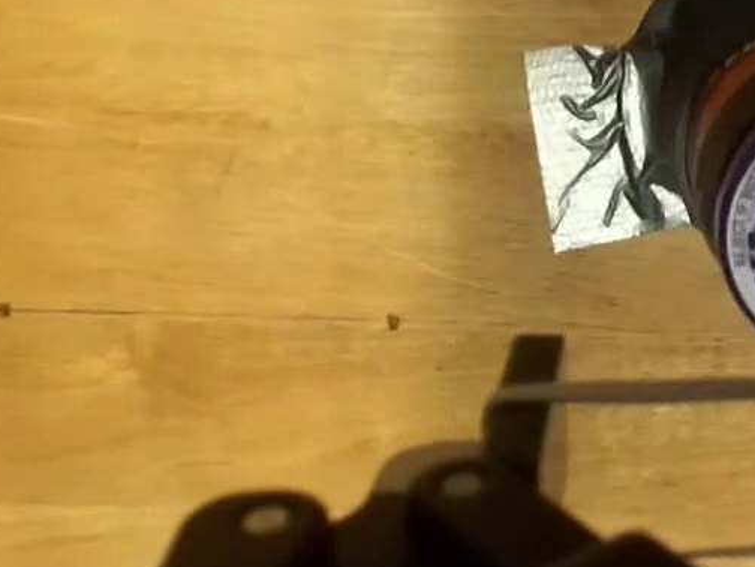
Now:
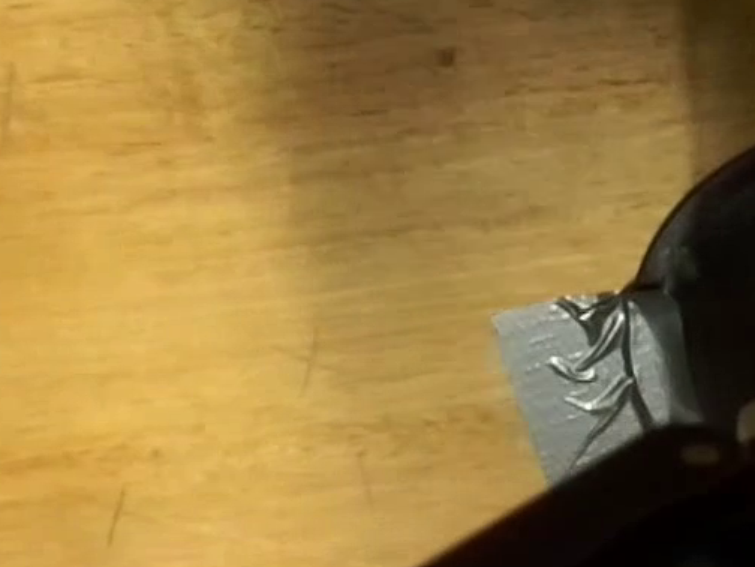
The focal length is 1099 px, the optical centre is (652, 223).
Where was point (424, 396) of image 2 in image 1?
[465, 113]
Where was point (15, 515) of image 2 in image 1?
[154, 159]
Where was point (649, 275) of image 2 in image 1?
[643, 33]
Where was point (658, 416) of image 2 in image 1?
[637, 156]
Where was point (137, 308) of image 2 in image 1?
[274, 1]
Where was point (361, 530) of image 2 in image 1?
[401, 222]
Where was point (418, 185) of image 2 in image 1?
out of view
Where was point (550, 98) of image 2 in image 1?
out of view
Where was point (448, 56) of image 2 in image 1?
out of view
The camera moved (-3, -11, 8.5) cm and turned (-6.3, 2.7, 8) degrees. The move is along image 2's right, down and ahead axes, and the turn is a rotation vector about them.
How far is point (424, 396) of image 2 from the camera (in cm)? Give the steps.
Same point in image 1: (465, 113)
Lens distortion: small
Without the rotation = (465, 113) rotated by (6.3, -2.7, -8) degrees = (385, 20)
Parallax in y = 20 - 396 = -376 px
Pixels from centre = 20 - 223 = -203 px
Depth = (focal length * move down - pixels from centre * move ahead) / parallax = (1099 * (-11) - (-203) * 8.5) / (-376) = (-12089 - (-1725.5)) / (-376) = -10363.5 / (-376) = 27.6 cm
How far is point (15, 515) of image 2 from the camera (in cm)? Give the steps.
Same point in image 1: (154, 159)
Lens distortion: small
Without the rotation = (154, 159) rotated by (6.3, -2.7, -8) degrees = (73, 110)
Parallax in y = 110 - 515 = -405 px
Pixels from centre = 110 - 223 = -113 px
Depth = (focal length * move down - pixels from centre * move ahead) / parallax = (1099 * (-11) - (-113) * 8.5) / (-405) = (-12089 - (-960.5)) / (-405) = -11128.5 / (-405) = 27.5 cm
